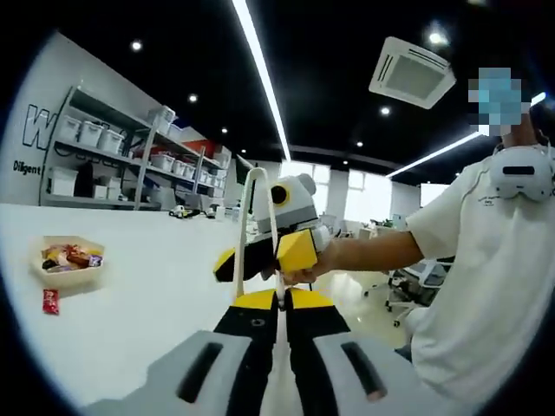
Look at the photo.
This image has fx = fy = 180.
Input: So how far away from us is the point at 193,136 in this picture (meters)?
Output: About 3.70 m.
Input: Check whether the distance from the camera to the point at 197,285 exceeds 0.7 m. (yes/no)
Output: No.
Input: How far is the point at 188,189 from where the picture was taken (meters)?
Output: Maybe 3.56 m.
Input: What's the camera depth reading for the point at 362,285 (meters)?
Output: The camera is 2.47 m from the point at 362,285.
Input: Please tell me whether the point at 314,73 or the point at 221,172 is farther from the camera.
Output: The point at 221,172 is the more distant one.
